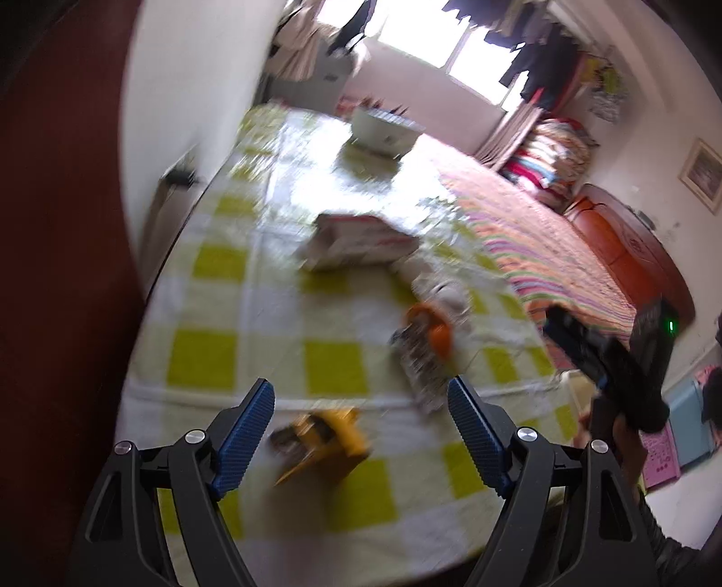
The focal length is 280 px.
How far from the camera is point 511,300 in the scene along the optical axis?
17.58 inches

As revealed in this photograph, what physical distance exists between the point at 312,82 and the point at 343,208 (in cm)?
184.9

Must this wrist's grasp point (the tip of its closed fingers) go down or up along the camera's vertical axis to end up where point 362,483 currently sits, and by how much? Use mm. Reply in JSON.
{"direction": "down", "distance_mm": 96}

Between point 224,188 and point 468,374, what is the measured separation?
404 mm

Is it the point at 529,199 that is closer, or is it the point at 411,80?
the point at 529,199

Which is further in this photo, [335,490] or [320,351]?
[320,351]

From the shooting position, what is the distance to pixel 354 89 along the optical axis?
1.995m

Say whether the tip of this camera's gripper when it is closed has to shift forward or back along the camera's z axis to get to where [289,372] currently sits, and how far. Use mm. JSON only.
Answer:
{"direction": "forward", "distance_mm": 83}

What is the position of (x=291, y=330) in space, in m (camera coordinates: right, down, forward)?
(-0.062, 0.021, 0.241)

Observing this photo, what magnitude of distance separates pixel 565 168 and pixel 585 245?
0.872 metres

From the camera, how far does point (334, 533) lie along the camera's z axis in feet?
0.469

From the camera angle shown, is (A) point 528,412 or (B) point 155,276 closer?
(A) point 528,412

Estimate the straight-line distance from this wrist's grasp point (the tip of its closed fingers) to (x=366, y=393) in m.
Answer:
0.107

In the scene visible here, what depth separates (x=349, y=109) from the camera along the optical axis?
1.885 m

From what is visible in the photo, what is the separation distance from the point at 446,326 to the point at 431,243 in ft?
0.737

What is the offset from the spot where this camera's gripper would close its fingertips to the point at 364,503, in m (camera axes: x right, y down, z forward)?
(0.003, 0.109, 0.035)

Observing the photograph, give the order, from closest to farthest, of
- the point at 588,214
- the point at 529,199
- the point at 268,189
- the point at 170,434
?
the point at 170,434, the point at 268,189, the point at 529,199, the point at 588,214

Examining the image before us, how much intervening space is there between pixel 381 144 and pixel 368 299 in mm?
578

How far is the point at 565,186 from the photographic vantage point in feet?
6.736

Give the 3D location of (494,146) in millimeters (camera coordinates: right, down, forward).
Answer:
(1470, -1758, 2426)

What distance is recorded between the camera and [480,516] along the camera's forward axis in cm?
17.9

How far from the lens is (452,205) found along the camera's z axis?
64.8 cm

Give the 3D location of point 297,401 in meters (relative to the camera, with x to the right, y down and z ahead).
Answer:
(-0.049, 0.073, 0.202)

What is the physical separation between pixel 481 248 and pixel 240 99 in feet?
3.891

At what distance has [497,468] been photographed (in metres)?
0.068

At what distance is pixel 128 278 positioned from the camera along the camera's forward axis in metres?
0.181

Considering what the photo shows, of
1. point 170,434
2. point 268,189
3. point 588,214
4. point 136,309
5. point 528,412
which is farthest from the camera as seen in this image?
point 588,214
